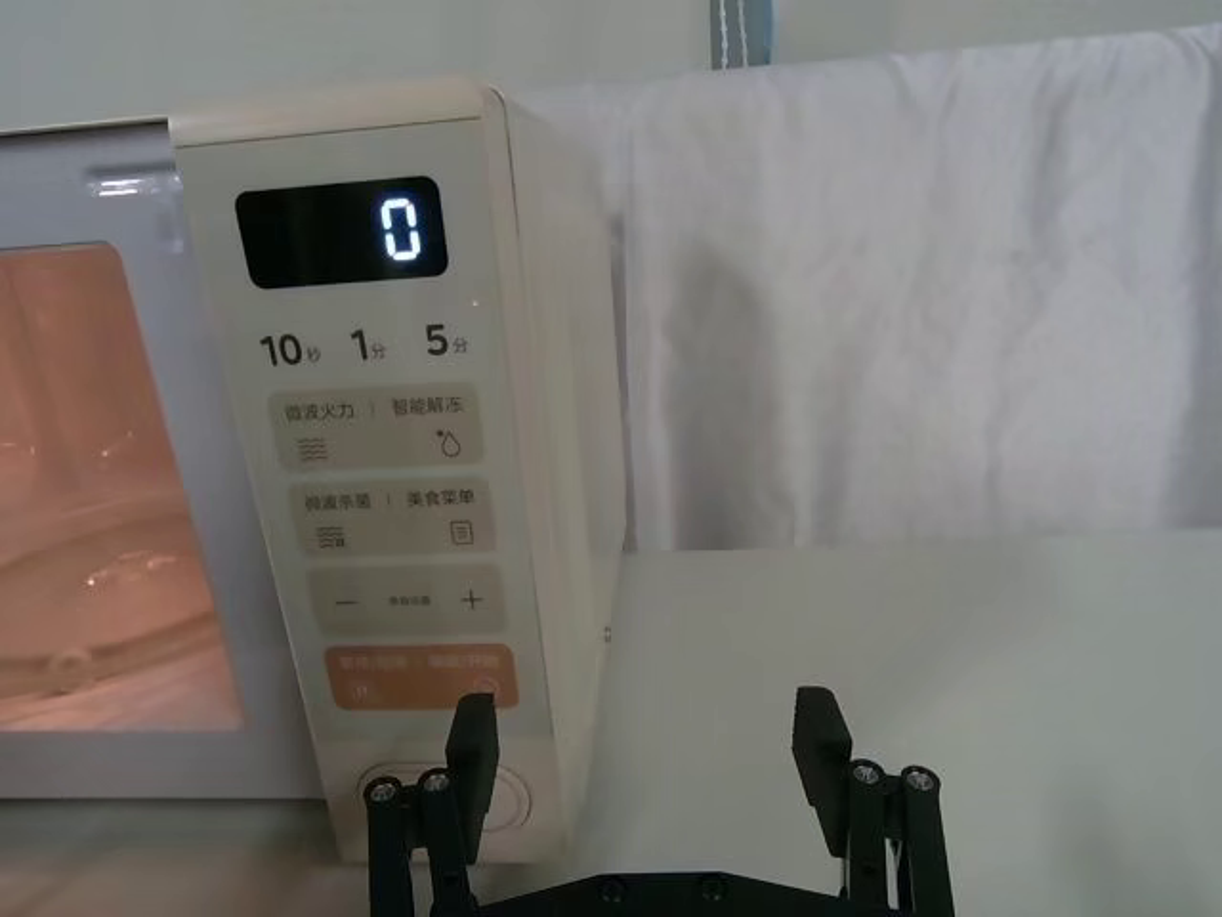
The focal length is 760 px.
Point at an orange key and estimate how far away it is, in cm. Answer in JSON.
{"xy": [413, 675], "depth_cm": 22.8}
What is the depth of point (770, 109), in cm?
48.1
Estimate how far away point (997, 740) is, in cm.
31.3
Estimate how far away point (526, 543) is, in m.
0.21
